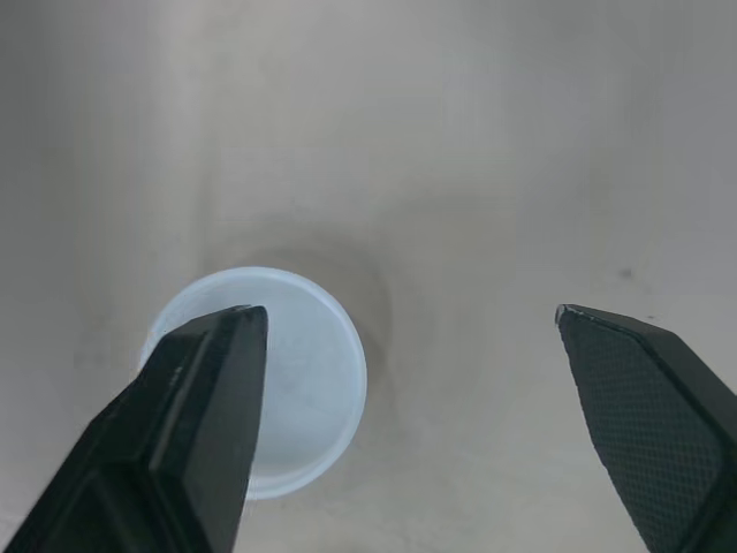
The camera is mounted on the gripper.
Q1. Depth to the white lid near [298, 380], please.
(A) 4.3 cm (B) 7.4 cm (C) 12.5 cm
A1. (C)

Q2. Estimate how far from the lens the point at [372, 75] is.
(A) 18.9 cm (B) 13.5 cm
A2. (B)

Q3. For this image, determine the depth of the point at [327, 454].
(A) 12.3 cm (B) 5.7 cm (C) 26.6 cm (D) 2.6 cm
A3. (A)

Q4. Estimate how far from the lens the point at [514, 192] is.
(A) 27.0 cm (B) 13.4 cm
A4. (B)

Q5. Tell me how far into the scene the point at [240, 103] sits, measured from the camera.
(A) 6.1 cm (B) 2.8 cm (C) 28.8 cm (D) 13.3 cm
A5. (D)

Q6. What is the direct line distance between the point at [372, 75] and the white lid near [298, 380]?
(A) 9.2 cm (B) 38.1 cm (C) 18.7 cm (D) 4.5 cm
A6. (A)

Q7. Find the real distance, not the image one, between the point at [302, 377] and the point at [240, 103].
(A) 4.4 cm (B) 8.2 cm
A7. (B)

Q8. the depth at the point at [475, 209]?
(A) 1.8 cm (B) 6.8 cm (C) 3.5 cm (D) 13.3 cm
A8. (D)

